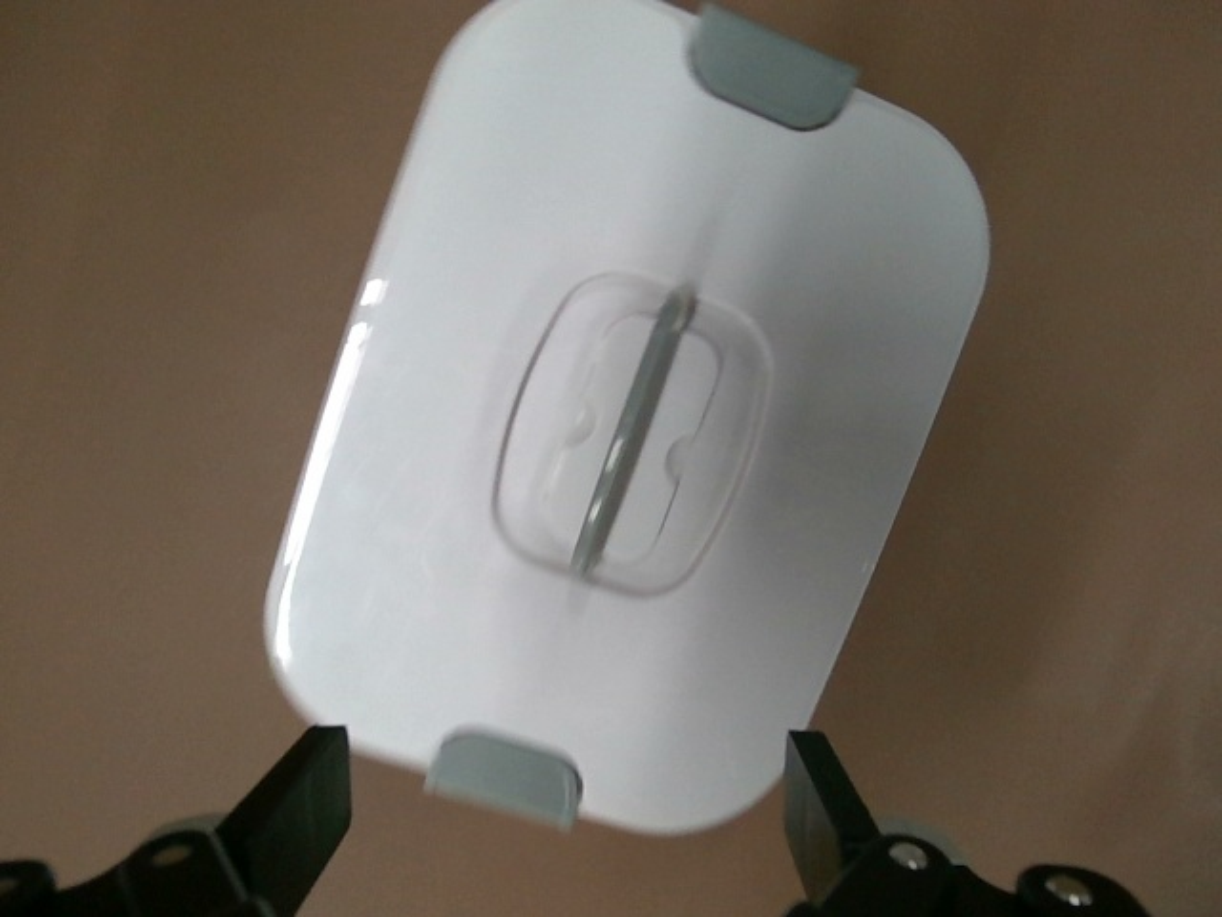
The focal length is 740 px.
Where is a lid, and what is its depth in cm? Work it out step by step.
Pixel: (459, 478)
Edges: (351, 318), (896, 512)
Size in the image = √((896 - 351)² + (512 - 318)²) = 578 px
Real size ≈ 23.7 cm
Depth = focal length · real size / size in the image = 740 · 23.7 / 578 = 30.3 cm
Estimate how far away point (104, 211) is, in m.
0.383
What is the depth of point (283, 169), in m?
0.388
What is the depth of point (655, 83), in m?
0.285
